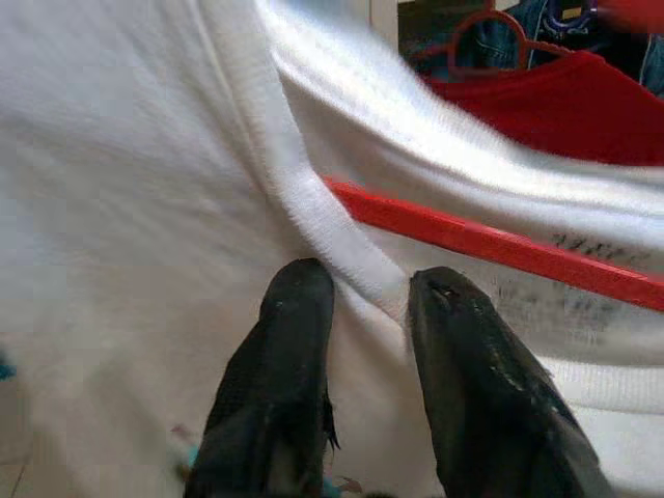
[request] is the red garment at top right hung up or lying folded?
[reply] It's hung up.
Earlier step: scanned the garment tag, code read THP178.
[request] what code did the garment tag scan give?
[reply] THP178
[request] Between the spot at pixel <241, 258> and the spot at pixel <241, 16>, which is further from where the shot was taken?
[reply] the spot at pixel <241, 258>
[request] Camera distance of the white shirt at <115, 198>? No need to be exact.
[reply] 4 in
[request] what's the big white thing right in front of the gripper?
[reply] a white shirt
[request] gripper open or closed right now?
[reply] It's partly open, with a gap between the fingertips.
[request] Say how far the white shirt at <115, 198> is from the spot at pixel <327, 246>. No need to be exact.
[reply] 2 in
